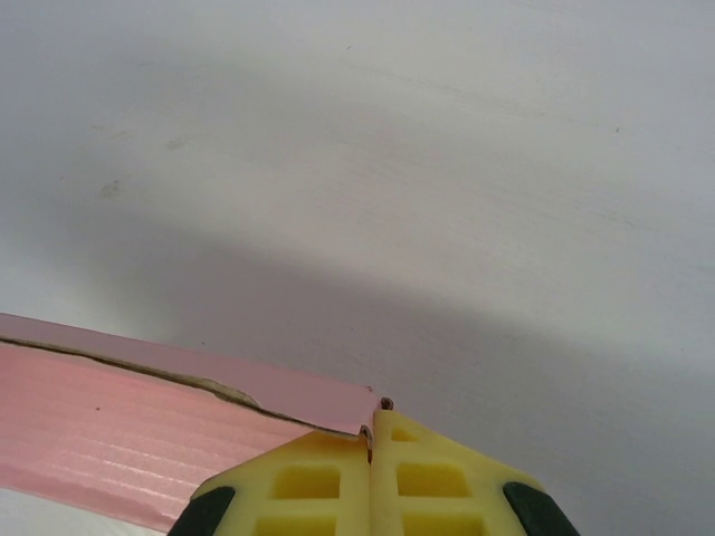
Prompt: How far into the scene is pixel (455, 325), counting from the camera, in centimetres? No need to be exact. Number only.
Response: 22

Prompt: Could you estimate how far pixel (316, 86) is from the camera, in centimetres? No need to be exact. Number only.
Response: 30

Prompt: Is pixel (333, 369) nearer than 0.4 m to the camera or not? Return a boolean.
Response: True

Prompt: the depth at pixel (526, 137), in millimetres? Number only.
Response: 261

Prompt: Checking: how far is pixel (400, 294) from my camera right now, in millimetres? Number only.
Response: 227

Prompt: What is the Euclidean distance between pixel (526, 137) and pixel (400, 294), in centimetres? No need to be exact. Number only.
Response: 13

